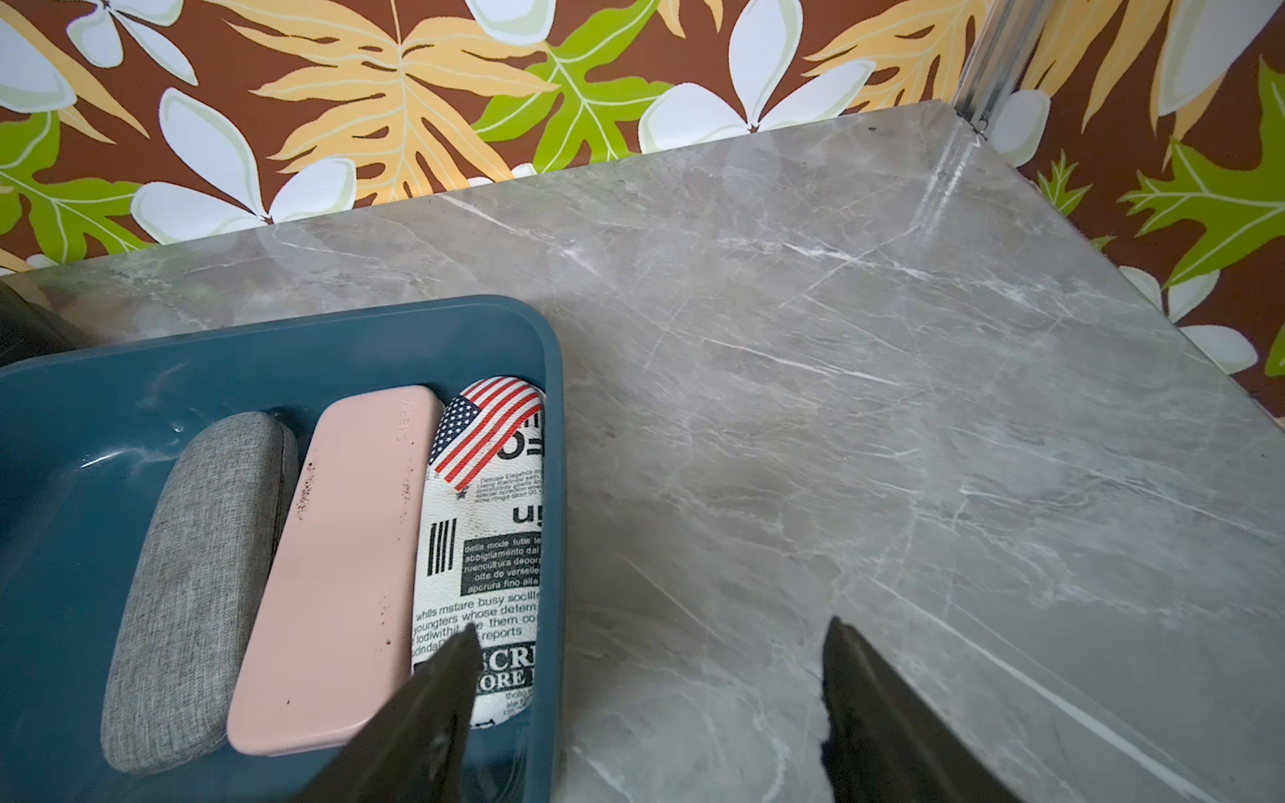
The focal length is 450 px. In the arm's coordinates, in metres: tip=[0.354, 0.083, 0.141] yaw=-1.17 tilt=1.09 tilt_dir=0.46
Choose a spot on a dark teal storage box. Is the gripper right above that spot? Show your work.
Dark teal storage box: pixel (104, 413)
Spot straight below the gripper: (674, 706)
Error right in the image ≈ -0.343 m
Error up in the image ≈ 0.138 m
Image right, in the arm's axes = (cos(yaw), sin(yaw)) = (cos(-1.17), sin(-1.17)) = (0.390, -0.921)
Image up, in the arm's axes = (-sin(yaw), cos(yaw)) = (0.921, 0.390)
Move = error right · image right + error up · image up = -0.343 · (0.390, -0.921) + 0.138 · (0.921, 0.390) = (-0.007, 0.370) m
Goal = tip + move = (0.354, 0.083) + (-0.007, 0.370) = (0.347, 0.453) m
Distance to move = √((-0.007)² + 0.370²) = 0.370 m
Lined up (within 0.02 m)? 0.370 ≥ 0.02, so no
